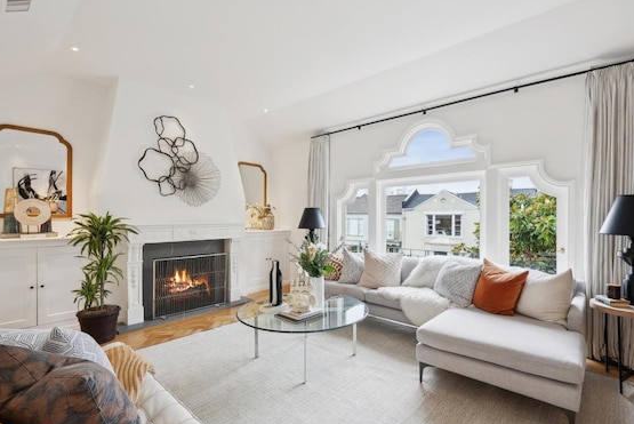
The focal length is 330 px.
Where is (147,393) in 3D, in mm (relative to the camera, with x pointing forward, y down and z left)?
(1577, 867, 803)

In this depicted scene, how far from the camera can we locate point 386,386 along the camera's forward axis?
240 centimetres

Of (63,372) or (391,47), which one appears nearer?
(63,372)

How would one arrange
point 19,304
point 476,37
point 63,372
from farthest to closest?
point 19,304, point 476,37, point 63,372

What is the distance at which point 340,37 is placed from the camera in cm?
296

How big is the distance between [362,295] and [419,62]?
2.59 m

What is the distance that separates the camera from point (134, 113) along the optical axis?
4105mm

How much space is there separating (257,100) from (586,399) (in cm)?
456

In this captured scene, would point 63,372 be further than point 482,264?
No

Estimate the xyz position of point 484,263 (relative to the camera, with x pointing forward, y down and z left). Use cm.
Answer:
(316, 51, -165)

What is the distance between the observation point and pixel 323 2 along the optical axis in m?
2.52

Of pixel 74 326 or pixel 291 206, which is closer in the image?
pixel 74 326

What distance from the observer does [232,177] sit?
497cm

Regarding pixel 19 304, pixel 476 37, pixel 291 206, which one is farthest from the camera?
pixel 291 206

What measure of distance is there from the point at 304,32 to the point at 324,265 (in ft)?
6.64

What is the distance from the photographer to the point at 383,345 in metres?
3.18

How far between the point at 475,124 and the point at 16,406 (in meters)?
4.19

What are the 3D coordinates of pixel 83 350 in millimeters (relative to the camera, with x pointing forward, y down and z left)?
(1424, 589, 988)

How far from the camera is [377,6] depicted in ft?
8.30

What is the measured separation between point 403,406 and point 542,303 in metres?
1.45

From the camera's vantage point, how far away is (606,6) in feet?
7.88

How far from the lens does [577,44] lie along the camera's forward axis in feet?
9.13

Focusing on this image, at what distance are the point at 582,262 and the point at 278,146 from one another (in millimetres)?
4776
